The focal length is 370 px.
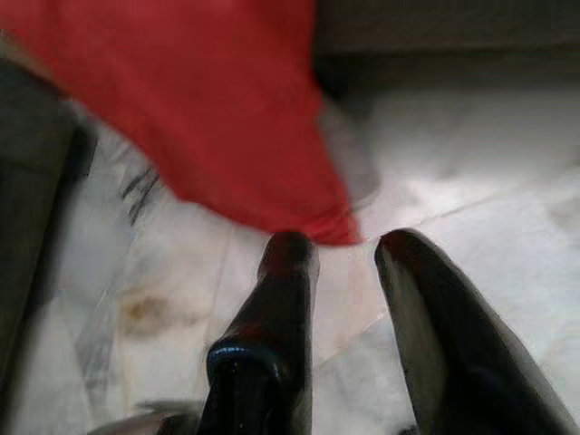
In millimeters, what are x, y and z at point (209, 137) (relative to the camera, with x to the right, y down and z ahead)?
(-82, -81, 386)

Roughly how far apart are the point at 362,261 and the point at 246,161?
333 millimetres

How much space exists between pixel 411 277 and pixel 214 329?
74.2 cm

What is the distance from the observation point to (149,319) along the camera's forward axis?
0.825 m

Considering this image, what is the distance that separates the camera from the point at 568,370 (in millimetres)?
524

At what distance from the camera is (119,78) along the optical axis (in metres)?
0.336

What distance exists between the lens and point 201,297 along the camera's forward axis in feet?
2.575

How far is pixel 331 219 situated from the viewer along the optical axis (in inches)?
23.70

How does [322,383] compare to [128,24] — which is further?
[322,383]

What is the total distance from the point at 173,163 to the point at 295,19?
0.833ft

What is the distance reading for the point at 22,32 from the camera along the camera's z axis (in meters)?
0.344

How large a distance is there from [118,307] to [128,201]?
0.832 feet

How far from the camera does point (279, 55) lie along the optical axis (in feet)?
1.047

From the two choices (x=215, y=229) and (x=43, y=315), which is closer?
(x=215, y=229)

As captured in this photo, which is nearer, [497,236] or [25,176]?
[497,236]

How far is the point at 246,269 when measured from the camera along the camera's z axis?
75.4 cm

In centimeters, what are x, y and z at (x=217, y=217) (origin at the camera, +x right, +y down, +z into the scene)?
(-15.2, 0.9, 80.1)

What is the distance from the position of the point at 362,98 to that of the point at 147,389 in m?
0.783

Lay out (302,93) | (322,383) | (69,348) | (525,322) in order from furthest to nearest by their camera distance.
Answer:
(69,348), (322,383), (525,322), (302,93)

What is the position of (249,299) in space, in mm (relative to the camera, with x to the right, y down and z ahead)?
(-7, 16, 69)

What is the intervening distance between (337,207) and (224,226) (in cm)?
29.4

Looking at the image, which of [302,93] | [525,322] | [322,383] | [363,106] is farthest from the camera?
[363,106]

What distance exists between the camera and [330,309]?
665 millimetres
